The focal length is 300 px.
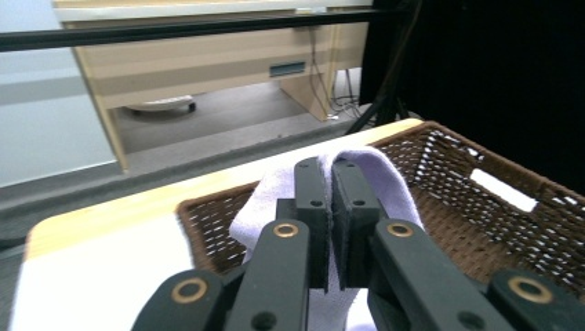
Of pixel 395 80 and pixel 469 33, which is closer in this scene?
pixel 469 33

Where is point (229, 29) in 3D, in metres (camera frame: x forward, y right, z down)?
(1.027, -0.213, -0.467)

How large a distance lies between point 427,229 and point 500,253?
0.305 feet

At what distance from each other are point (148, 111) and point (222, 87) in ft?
2.03

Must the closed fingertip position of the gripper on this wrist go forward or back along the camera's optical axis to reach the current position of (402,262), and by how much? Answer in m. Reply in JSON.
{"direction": "back", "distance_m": 0.053}

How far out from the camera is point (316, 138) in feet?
5.72

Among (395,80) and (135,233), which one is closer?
(135,233)

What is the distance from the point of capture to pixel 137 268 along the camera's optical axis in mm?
367

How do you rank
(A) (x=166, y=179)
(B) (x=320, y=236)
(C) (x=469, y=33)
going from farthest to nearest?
(A) (x=166, y=179) > (C) (x=469, y=33) > (B) (x=320, y=236)

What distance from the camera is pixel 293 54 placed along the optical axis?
1559 mm

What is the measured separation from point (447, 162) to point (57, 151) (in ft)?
4.82

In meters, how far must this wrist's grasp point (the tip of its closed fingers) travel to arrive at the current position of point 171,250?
0.34

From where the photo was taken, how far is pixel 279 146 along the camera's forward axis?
1667 mm

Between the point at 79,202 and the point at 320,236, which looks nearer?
the point at 320,236

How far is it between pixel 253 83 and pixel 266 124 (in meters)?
0.35

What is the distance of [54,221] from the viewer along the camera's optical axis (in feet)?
1.42

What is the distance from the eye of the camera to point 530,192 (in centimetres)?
35.5

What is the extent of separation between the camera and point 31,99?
1.11 metres

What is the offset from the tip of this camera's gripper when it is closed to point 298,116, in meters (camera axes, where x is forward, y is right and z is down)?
(1.826, 0.037, -0.320)

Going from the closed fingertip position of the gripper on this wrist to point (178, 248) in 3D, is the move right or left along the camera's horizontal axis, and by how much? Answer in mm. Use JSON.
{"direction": "left", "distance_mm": 159}

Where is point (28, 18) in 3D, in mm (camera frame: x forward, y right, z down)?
(986, -873, -486)

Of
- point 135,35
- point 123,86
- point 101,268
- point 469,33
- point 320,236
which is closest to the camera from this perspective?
point 320,236

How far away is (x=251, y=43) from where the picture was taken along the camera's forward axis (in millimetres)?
1420

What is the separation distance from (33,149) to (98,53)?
484mm

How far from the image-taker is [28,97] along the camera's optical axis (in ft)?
3.62

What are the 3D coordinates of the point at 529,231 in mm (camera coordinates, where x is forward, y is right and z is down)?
(369, 296, 82)

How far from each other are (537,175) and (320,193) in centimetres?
38.4
